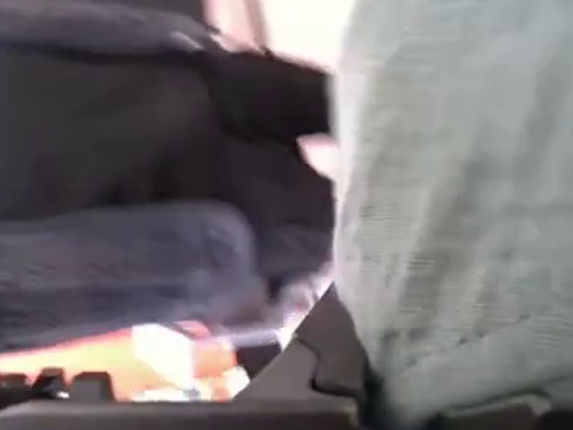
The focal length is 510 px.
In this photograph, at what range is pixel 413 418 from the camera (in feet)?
0.213

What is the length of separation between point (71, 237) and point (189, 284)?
15.5 centimetres

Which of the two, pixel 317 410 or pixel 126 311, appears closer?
pixel 317 410

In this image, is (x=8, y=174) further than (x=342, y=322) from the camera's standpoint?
Yes

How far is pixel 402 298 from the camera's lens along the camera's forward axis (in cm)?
7.6

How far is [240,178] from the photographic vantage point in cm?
71.2

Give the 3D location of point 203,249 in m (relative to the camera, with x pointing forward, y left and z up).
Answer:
(0.651, 0.104, -0.044)

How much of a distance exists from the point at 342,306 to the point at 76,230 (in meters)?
0.562

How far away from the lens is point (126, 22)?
2.178 feet

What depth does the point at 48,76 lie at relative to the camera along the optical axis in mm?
610

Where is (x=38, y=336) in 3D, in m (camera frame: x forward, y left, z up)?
(0.588, 0.279, -0.137)

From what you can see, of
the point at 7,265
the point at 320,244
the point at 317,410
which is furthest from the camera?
the point at 320,244

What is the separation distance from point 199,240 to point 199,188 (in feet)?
0.245

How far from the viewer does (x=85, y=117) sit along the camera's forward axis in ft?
2.038

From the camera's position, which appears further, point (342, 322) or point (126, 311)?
point (126, 311)

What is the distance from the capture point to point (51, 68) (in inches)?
24.17

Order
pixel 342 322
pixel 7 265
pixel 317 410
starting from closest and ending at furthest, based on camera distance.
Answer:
pixel 317 410 < pixel 342 322 < pixel 7 265

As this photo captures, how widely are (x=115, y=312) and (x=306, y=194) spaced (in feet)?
1.024

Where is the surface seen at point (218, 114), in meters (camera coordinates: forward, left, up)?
(0.709, 0.094, 0.139)

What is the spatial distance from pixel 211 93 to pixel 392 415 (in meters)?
0.691

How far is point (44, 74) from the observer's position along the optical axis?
1.999 ft

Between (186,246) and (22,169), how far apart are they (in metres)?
0.202

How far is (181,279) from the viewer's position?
2.145 feet
